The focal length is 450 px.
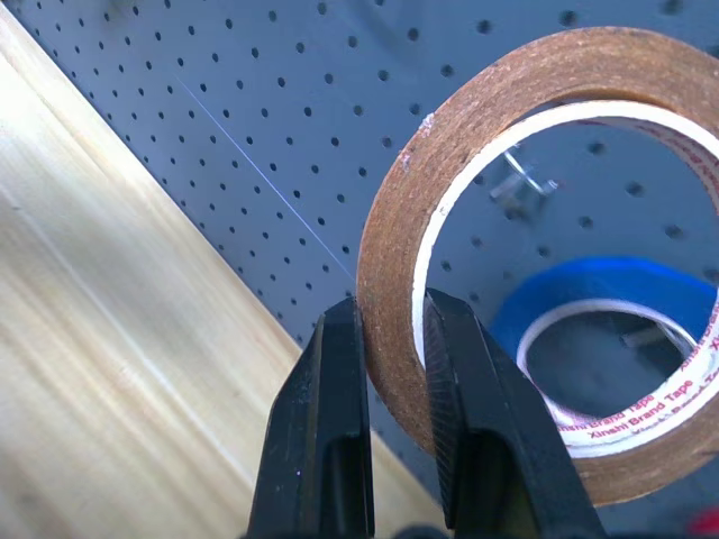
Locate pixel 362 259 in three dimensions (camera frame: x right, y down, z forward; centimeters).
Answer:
(0.2, -0.2, 9.3)

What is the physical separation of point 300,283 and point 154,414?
12.8 cm

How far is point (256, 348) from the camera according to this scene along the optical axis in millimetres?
341

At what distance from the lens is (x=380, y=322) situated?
0.093 meters

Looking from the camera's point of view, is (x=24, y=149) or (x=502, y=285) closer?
(x=502, y=285)

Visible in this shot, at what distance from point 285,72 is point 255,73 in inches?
0.90

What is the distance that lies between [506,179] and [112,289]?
26.3 centimetres

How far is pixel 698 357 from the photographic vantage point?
0.100 metres

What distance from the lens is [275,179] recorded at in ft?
0.938

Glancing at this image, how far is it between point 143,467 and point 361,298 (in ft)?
0.791

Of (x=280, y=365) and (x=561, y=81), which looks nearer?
(x=561, y=81)

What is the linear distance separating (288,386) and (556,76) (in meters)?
0.078

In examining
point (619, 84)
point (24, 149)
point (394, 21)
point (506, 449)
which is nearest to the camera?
point (506, 449)

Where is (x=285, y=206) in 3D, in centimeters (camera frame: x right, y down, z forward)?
(-4.5, -4.2, 29.2)

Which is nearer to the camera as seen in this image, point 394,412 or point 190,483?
point 394,412

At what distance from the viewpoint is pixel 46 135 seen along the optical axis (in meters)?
0.335

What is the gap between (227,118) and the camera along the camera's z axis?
0.284 m

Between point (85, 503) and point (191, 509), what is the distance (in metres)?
0.058

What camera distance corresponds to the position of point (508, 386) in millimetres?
68

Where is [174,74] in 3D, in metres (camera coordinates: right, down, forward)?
(-0.120, -0.130, 0.292)

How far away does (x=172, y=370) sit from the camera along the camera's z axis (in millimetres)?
299

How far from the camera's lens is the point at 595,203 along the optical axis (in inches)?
7.26

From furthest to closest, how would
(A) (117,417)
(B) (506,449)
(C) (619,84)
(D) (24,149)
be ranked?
(D) (24,149)
(A) (117,417)
(C) (619,84)
(B) (506,449)
